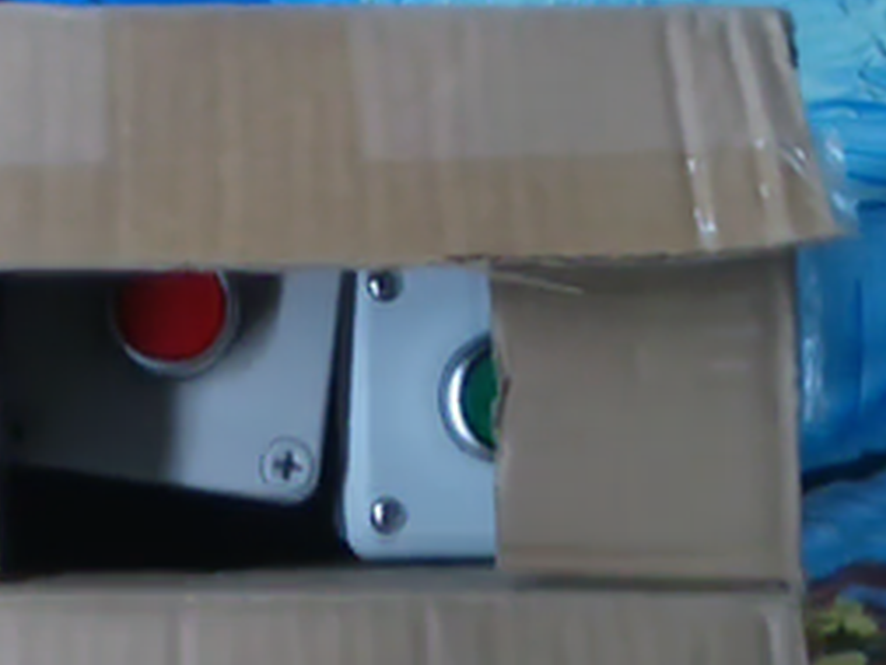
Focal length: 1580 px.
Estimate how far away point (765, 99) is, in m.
0.286
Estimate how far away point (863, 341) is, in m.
0.435
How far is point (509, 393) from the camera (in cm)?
29.1
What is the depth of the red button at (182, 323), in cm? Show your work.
True size: about 2.5 cm
Endpoints: (117, 323), (232, 323)
Size in pixels = 232 - 117 = 115 px
Depth = focal length * true size / size in pixels = 1580 * 2.5 / 115 = 34.3 cm
